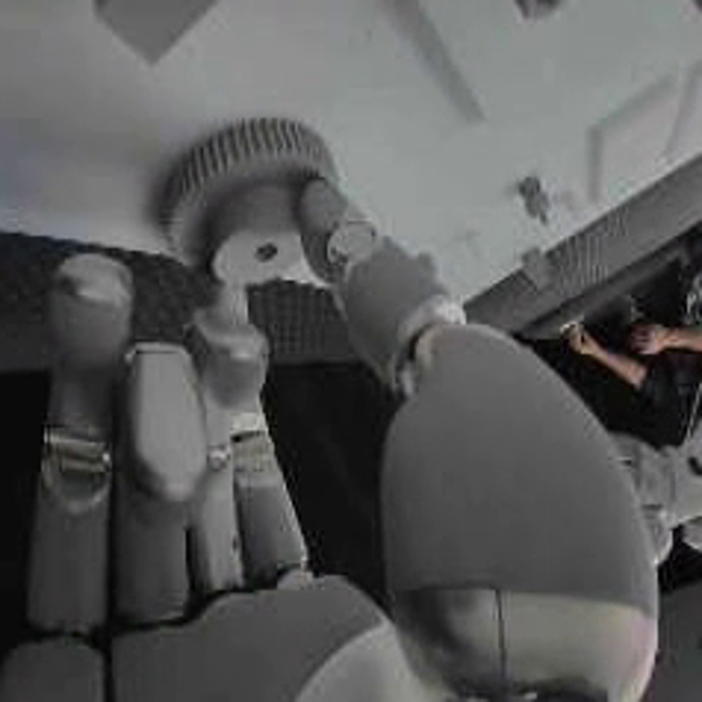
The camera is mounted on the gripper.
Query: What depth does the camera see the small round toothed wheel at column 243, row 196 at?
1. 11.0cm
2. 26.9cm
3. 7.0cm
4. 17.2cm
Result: 1.
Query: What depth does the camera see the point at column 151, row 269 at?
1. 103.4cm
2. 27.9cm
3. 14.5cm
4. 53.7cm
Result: 3.
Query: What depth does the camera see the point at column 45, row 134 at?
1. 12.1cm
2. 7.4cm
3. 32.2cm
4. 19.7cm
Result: 2.
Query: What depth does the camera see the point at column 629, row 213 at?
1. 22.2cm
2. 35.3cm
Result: 2.
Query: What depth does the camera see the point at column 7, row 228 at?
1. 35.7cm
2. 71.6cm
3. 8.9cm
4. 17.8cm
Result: 3.
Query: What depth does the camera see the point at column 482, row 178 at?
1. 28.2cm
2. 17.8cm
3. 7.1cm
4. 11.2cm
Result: 2.
